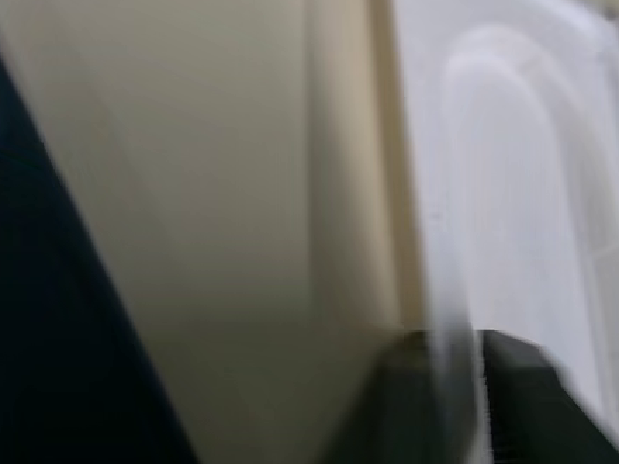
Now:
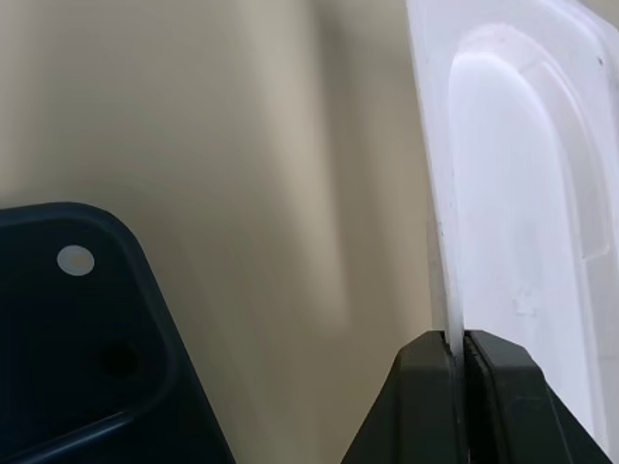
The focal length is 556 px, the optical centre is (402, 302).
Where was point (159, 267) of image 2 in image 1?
[15, 23]
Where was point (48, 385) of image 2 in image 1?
out of view
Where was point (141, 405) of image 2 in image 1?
out of view
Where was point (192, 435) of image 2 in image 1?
[58, 268]
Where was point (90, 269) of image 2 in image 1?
out of view
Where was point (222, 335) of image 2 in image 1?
[123, 137]
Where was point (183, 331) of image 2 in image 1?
[56, 121]
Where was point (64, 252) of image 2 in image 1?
out of view
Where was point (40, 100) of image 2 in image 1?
out of view
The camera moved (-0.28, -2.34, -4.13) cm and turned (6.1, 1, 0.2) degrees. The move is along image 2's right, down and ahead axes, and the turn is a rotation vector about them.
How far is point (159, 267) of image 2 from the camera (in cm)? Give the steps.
Same point in image 1: (15, 23)
Lens distortion: too large to triangulate
Estimated depth ≈ 12.1 cm
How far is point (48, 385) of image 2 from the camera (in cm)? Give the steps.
Same point in image 1: out of view, so can't triangulate
Estimated depth ≈ 9.8 cm
